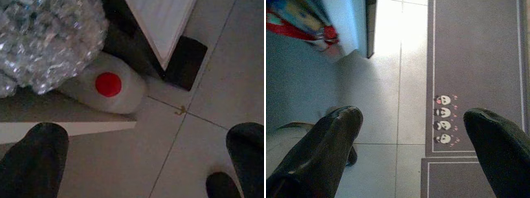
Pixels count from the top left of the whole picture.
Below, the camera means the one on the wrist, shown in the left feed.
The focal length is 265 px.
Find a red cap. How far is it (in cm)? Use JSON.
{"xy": [108, 83], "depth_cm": 48.9}
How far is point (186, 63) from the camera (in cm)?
63.0
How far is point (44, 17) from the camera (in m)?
0.140
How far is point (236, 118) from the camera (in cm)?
62.9
